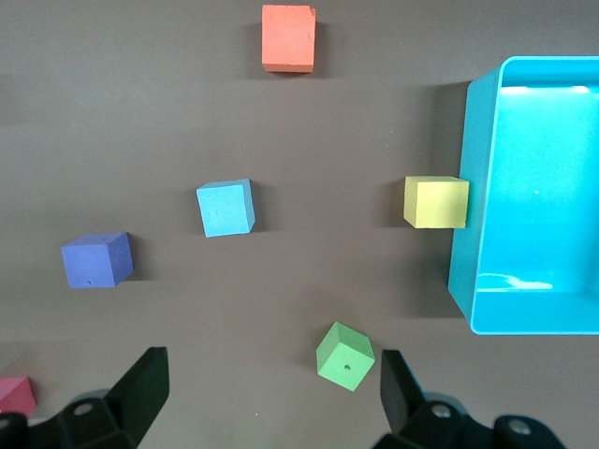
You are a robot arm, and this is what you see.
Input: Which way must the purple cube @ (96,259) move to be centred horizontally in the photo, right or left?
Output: Right
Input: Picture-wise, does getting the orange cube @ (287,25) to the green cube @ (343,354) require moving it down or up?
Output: Down
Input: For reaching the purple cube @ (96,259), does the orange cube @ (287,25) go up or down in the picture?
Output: Down
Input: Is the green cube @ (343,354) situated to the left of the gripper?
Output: No
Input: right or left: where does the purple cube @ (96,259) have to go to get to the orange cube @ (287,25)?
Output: Right
